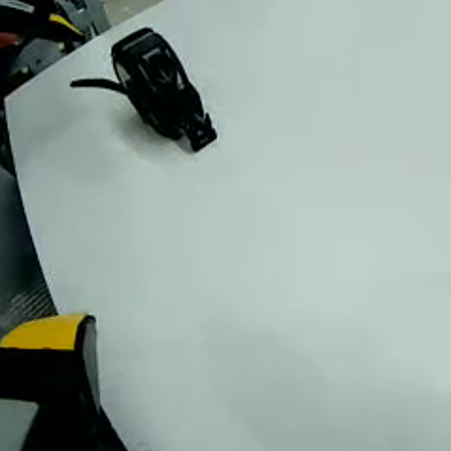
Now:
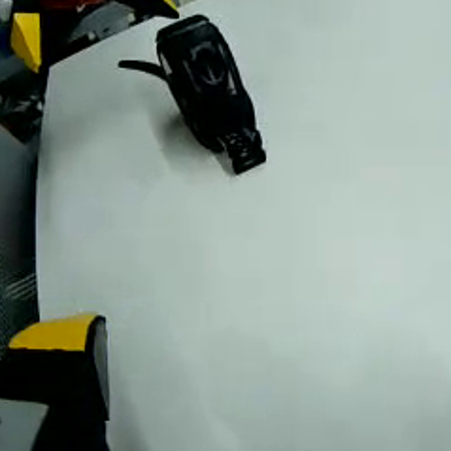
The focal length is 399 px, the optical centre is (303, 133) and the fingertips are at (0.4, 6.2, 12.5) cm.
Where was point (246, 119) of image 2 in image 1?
[195, 107]
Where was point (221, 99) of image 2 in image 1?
[173, 94]
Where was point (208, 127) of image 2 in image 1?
[166, 118]
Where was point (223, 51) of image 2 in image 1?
[170, 55]
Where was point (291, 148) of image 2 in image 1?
[243, 132]
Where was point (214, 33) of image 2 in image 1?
[160, 40]
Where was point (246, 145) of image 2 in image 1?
[199, 127]
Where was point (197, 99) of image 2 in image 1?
[153, 97]
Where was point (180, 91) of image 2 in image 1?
[138, 93]
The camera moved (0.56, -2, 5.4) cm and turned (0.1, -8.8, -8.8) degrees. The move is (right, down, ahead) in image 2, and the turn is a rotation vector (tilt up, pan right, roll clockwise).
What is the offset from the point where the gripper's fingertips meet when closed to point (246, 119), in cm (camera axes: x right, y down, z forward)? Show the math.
Match in image 1: (195, 107)
Lens distortion: small
Without the rotation = (195, 107) rotated by (-0.1, 8.8, 8.8) degrees = (263, 97)
Disparity in y = 97 - 119 = -22 px
Pixels from centre = 97 - 133 = -36 px
Depth = (focal length * move down - pixels from centre * move ahead) / disparity = (399 * (-2) - (-36) * 5.4) / (-22) = (-798 - (-194.4)) / (-22) = -603.6 / (-22) = 27.4 cm
Right of the camera = (x - centre x) * depth / focal length = (246 - 303) * 27.4 / 399 = -3.9 cm
Down from the camera = (y - centre y) * depth / focal length = (119 - 133) * 27.4 / 399 = -1.0 cm
From the fingertips = (right, down, depth) - fingertips = (-3.9, -1.0, 27.4) - (0.4, 6.2, 12.5) = (-4.3, -7.2, 14.9) cm
Between the fingers? no
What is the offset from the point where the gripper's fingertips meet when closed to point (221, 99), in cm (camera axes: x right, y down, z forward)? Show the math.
Match in image 1: (173, 94)
Lens distortion: too large to triangulate
Depth by eye: about 26.5 cm
Right of the camera = (x - centre x) * depth / focal length = (221 - 303) * 26.5 / 399 = -5.4 cm
Down from the camera = (y - centre y) * depth / focal length = (99 - 133) * 26.5 / 399 = -2.3 cm
From the fingertips = (right, down, depth) - fingertips = (-5.4, -2.3, 26.5) - (0.4, 6.2, 12.5) = (-5.8, -8.5, 14.0) cm
Between the fingers? no
